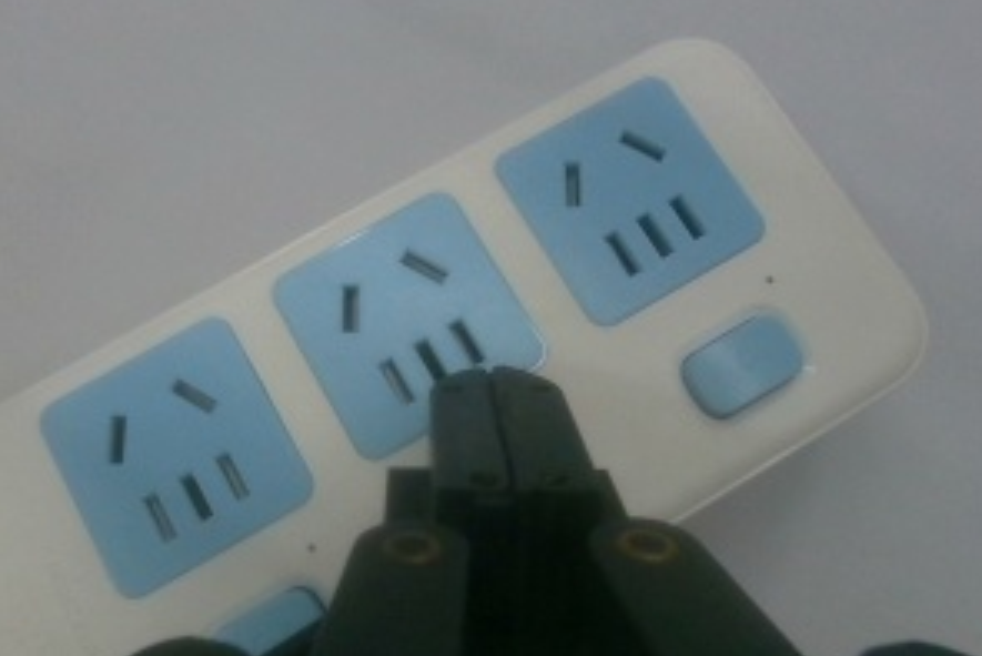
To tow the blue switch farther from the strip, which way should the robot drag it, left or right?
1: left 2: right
2
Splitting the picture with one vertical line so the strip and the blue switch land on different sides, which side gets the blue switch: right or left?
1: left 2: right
2
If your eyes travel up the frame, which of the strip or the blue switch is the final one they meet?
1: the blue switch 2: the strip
1
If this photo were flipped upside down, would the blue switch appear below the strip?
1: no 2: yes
2
